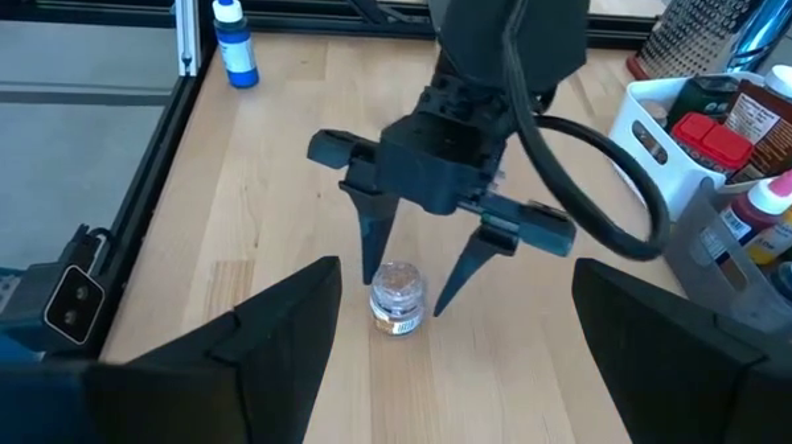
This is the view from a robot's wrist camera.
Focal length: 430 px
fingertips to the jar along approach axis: 6.2 inches
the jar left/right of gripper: Left
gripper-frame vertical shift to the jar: Down: 4.2 inches
